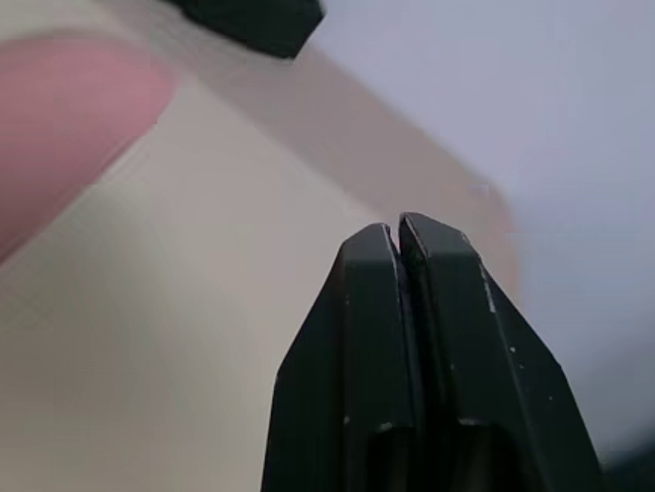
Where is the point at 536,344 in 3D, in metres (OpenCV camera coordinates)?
(0.024, 0.011, 0.068)

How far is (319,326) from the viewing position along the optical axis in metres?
0.072

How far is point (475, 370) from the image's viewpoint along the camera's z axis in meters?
0.062

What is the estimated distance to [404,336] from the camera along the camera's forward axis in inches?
2.64

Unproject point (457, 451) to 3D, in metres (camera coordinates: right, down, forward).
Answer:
(0.013, 0.020, 0.060)

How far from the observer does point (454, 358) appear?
0.063 metres

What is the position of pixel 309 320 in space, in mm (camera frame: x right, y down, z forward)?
(-2, 9, 74)

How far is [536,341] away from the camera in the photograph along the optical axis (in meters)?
0.068

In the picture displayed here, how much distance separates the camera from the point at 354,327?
6.7 cm

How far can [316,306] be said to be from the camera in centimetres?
7.6

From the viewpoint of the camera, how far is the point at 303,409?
2.49 inches

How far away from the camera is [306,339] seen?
0.071 meters
